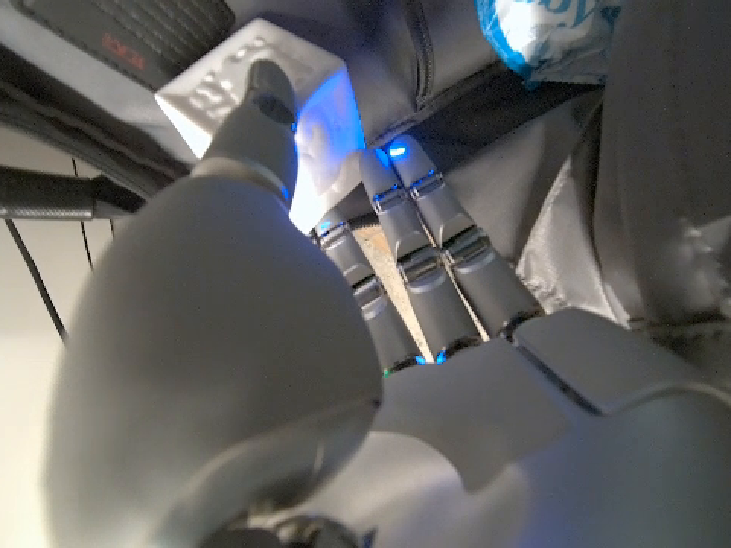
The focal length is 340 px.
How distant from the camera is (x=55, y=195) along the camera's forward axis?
181mm

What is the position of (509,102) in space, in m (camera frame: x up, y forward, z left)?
(0.103, 0.220, -0.095)

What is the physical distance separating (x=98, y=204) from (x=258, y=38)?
4.97 inches

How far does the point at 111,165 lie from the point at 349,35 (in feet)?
0.404

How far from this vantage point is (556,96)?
206 mm

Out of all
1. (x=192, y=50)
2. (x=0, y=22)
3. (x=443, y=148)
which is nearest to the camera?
(x=0, y=22)

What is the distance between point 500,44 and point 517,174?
59mm

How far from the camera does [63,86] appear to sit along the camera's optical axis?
0.137 m

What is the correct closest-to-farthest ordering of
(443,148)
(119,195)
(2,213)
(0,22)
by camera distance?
1. (0,22)
2. (2,213)
3. (119,195)
4. (443,148)

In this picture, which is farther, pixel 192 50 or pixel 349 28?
pixel 349 28

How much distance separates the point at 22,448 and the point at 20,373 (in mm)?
129

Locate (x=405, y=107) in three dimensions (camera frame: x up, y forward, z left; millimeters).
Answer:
(98, 219, -27)

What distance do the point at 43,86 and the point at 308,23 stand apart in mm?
105

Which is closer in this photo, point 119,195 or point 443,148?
point 119,195

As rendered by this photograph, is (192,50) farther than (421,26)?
No

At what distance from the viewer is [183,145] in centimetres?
17.7

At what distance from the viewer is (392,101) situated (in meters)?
0.212

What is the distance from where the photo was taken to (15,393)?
0.698m

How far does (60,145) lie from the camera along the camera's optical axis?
142 millimetres

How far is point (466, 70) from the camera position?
20.3 centimetres

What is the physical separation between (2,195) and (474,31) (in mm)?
239

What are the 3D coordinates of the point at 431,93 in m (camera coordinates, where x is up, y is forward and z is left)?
(0.104, 0.214, -0.043)

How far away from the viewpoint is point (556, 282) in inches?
6.47
